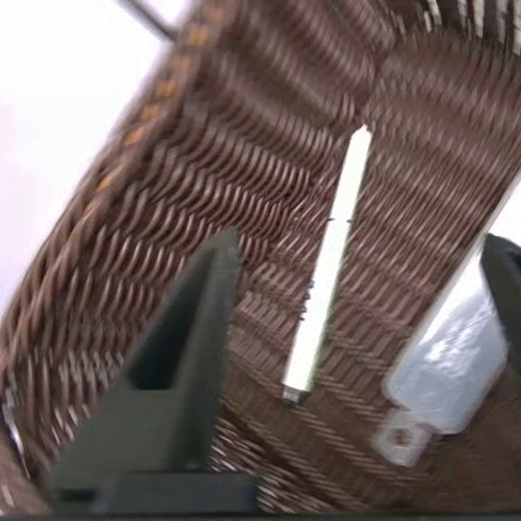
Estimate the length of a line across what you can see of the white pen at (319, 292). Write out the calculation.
True size ~ 14.8 cm
Opposite edges: (292, 404), (360, 128)
Size in pixels = sqrt((360 - 292)**2 + (404 - 128)**2) = 284 px
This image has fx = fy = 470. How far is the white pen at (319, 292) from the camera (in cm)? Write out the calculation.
Distance = focal length * true size / size in pixels = 470 * 14.8 / 284 = 24.5 cm
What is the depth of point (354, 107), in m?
0.244
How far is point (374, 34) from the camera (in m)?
0.234
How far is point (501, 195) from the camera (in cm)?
22.1
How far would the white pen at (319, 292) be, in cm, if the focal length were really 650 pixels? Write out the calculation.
Distance = focal length * true size / size in pixels = 650 * 14.8 / 284 = 33.9 cm
